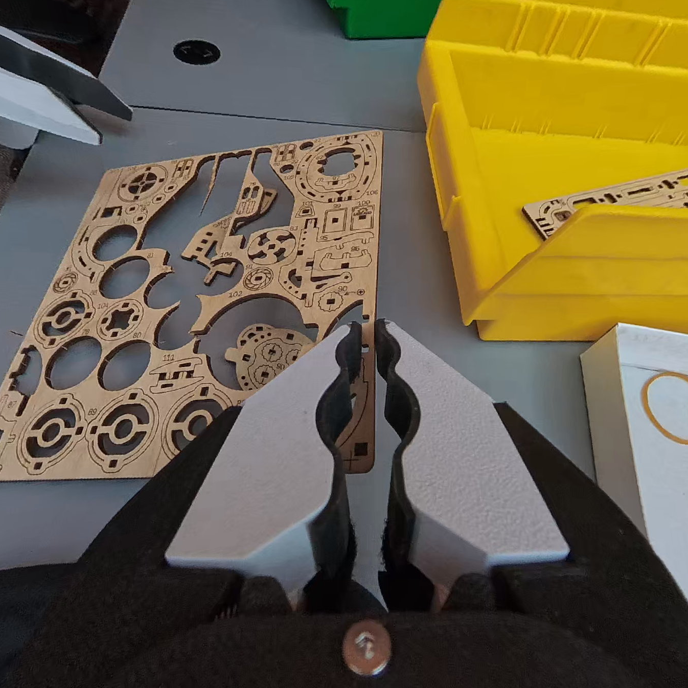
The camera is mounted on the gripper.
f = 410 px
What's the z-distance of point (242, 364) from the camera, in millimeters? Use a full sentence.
Seen from the camera, point (242, 364) lies at a depth of 194 mm.

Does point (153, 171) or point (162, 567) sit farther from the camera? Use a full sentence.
Of point (153, 171) and point (162, 567), the one with the larger depth is point (153, 171).

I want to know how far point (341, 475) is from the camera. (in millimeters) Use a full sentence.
The estimated depth of point (341, 475) from the camera is 78 mm.

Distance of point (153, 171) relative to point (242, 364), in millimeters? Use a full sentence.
Point (242, 364) and point (153, 171) are 137 mm apart.

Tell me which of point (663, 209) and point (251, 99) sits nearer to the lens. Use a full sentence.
Comparing point (663, 209) and point (251, 99), the smaller distance from the camera belongs to point (663, 209).

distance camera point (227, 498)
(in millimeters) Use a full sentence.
Relative to the camera, point (227, 498) sits at a depth of 74 mm.

